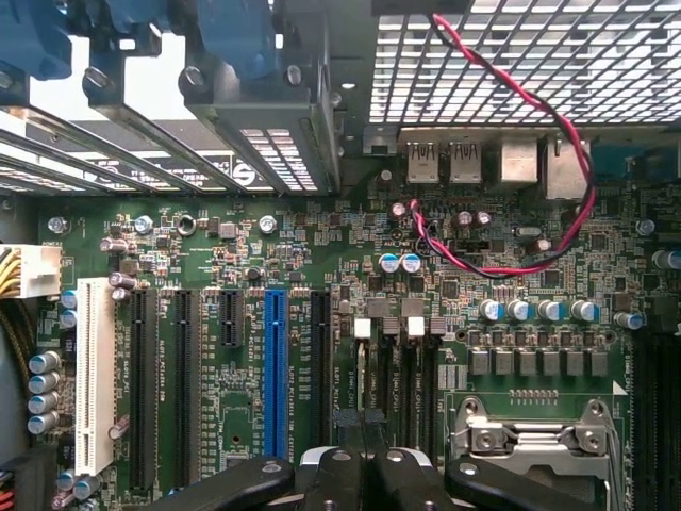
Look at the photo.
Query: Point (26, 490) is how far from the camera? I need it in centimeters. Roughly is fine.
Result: About 18 cm
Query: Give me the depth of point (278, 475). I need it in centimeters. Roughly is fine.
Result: About 8 cm
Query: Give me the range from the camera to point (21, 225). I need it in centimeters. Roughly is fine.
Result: About 19 cm
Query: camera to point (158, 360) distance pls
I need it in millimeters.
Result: About 194 mm
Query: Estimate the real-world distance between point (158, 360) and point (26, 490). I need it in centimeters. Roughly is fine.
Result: About 7 cm
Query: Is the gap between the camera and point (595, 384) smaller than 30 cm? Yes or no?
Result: Yes
